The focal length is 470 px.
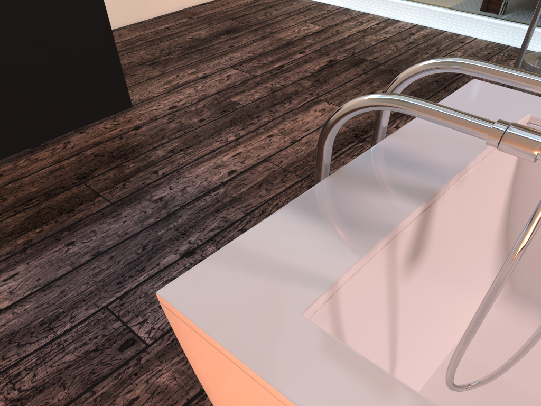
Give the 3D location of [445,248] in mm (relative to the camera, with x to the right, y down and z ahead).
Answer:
(287, 43, 767)

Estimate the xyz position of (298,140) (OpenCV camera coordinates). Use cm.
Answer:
(12, -36, 208)

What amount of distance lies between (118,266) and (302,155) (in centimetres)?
90

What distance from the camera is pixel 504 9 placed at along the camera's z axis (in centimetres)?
285

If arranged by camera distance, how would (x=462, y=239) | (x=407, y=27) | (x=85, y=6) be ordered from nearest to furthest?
(x=462, y=239), (x=85, y=6), (x=407, y=27)

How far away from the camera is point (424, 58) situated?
2.78 metres

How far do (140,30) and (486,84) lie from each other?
2.88 meters

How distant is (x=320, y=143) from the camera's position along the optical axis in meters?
0.68

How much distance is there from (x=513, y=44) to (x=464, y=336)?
2.98m

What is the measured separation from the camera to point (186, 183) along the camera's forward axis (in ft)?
6.05

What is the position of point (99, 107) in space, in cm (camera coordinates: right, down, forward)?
(-81, -54, 222)

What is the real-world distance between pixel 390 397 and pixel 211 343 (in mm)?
188

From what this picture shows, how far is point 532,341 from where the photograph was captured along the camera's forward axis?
607 mm

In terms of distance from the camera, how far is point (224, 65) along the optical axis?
108 inches

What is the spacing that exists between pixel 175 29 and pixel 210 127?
4.74ft

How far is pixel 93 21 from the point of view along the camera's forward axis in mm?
2012

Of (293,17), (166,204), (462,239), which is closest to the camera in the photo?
(462,239)

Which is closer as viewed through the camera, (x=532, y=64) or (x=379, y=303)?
(x=379, y=303)

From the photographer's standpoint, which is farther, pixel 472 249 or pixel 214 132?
pixel 214 132

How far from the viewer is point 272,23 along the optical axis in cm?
332

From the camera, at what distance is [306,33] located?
316 cm

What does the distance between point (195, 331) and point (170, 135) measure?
1738mm

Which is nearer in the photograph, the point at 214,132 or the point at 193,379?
the point at 193,379
